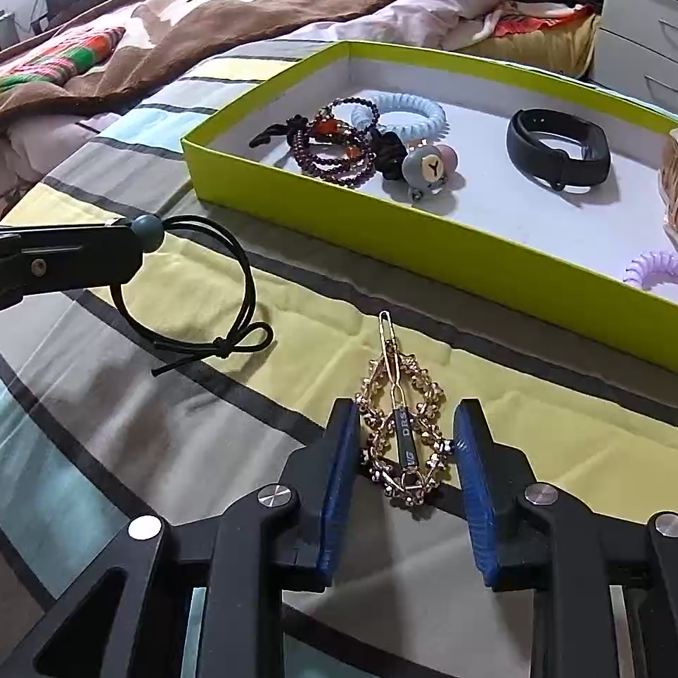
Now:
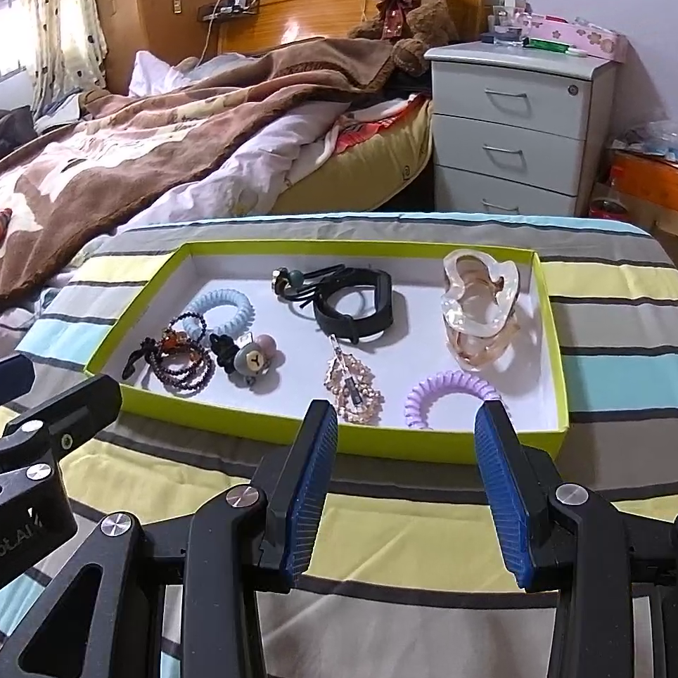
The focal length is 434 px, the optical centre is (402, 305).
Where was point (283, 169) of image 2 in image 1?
[439, 32]
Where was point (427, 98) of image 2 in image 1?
[594, 11]
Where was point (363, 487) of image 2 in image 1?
[561, 371]
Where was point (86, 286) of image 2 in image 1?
[201, 81]
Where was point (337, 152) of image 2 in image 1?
[495, 35]
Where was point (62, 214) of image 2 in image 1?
[182, 33]
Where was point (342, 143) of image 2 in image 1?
[502, 28]
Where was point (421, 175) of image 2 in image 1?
hidden
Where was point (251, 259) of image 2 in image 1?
[426, 75]
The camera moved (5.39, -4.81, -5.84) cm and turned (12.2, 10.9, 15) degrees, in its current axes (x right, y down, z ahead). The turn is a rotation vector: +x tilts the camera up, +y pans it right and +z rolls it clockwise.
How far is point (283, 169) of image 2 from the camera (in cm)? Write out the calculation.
Match in image 1: (439, 32)
Lens distortion: too large to triangulate
Estimated depth ≈ 74.8 cm
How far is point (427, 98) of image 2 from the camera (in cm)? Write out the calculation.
Match in image 1: (594, 11)
Lens distortion: too large to triangulate
Estimated depth ≈ 105.9 cm
